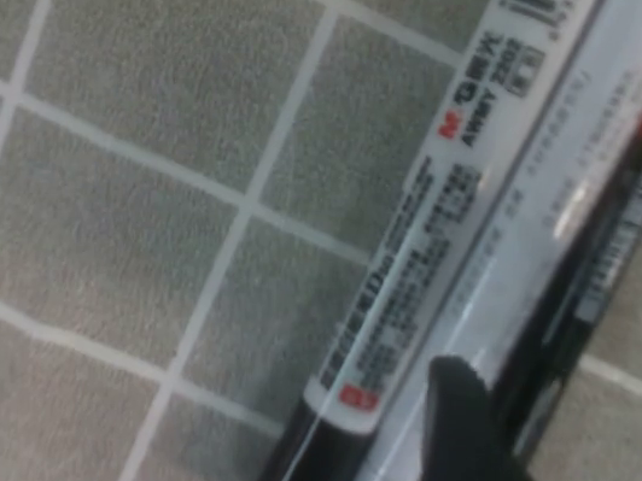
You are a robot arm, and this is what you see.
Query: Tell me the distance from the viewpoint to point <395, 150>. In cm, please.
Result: 14.5 centimetres
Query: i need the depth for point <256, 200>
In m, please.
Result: 0.149 metres
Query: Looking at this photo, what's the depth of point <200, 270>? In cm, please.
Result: 15.2 centimetres
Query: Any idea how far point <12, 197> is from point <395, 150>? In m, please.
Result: 0.080 metres
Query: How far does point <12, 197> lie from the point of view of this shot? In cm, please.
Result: 15.2 centimetres
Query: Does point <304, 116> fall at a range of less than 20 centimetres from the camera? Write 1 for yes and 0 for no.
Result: 1
